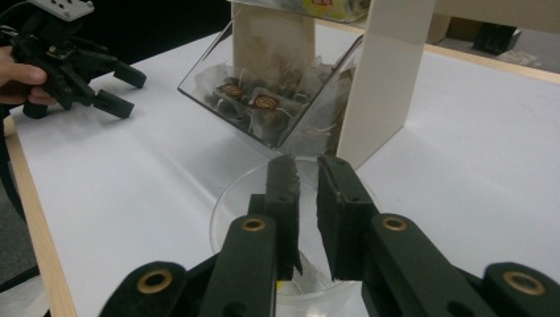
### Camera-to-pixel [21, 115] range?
Around 38.5 cm.

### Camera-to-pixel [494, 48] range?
Around 164.9 cm.

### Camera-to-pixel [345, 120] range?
Around 20.3 cm.

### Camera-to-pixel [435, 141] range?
Around 27.7 cm.

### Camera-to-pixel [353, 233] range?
Around 7.7 cm.

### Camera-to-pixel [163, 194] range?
Around 25.8 cm.

